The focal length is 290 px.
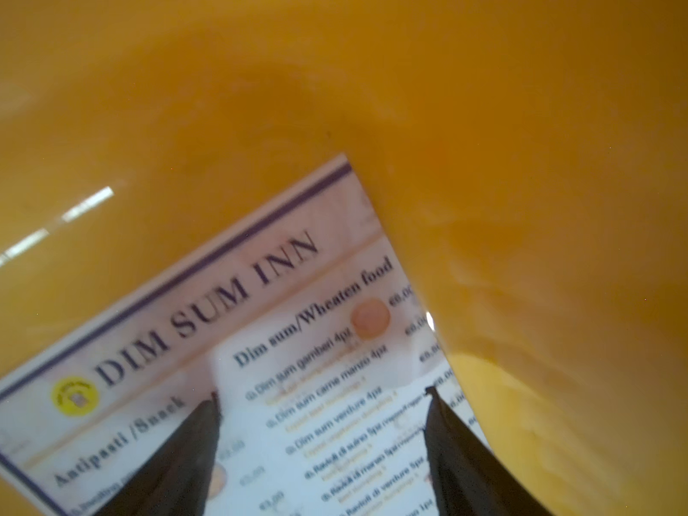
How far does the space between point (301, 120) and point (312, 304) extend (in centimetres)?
5.2

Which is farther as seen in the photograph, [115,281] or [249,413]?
[249,413]

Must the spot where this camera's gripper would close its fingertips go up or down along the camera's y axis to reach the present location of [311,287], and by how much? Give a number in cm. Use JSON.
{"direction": "up", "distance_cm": 4.0}

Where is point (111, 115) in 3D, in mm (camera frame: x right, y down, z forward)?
(-58, -33, 67)

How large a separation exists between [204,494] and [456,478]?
0.071 m

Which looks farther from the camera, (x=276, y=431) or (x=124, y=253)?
(x=276, y=431)

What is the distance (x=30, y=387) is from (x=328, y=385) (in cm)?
9.0

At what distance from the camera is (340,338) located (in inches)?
3.92

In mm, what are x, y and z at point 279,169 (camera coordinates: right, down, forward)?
(-19, -24, 82)

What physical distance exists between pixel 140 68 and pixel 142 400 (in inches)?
3.51

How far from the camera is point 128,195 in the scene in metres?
0.074

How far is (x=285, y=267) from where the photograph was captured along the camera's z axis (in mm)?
90

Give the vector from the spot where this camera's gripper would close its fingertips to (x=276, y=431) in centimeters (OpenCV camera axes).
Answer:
(-1.7, 0.8, 0.6)

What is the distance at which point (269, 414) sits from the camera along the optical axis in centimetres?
9.9

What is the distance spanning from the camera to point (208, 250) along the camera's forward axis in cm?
8.3

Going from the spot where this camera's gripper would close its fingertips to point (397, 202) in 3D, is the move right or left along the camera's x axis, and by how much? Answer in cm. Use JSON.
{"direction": "right", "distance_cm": 2.4}

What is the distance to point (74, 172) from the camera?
0.222 ft

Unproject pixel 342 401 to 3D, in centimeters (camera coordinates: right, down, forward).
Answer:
(-0.1, 4.8, 10.5)

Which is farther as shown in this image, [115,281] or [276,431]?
[276,431]

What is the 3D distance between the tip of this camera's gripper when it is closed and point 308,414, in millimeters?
10

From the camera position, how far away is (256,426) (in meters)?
0.100

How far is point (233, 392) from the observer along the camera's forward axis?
9.5cm

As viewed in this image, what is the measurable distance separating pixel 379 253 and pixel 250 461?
0.083m

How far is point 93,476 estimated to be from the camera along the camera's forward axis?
0.090 meters

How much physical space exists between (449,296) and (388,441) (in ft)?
0.188
